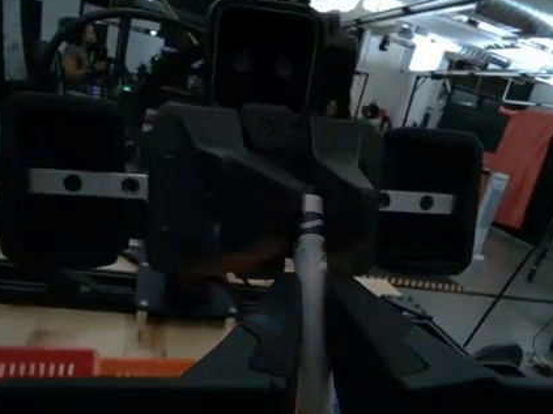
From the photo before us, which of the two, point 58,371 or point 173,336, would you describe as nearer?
point 58,371

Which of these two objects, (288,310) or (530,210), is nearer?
(288,310)

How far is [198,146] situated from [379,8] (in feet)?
17.62

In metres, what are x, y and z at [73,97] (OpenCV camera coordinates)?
(-0.075, -0.041, 0.155)

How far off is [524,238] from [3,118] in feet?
17.26

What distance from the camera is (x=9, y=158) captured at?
0.14 metres

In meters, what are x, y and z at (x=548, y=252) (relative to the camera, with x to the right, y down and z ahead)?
(2.441, 0.413, 3.817)

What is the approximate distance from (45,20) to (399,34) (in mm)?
3807

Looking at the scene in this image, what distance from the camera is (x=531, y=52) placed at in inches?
191.67

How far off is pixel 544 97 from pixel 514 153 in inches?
34.86

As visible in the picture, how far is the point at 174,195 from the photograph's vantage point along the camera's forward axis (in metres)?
0.15

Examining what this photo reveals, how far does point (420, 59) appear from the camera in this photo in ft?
16.68

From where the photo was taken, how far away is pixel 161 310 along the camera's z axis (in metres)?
0.49

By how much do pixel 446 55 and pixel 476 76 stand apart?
423mm

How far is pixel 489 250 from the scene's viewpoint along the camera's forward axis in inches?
178.08

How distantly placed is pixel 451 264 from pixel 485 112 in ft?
16.42

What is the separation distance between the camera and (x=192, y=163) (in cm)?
14.6

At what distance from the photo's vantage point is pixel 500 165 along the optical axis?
4667 mm

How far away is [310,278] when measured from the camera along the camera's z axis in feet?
0.33

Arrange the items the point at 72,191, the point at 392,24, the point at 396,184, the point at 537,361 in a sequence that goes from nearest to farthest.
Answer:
the point at 72,191
the point at 396,184
the point at 537,361
the point at 392,24

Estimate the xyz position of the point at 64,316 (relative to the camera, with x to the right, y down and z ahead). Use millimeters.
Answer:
(-238, 124, 466)

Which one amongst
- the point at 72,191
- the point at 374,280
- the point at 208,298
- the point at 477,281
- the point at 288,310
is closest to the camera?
the point at 288,310
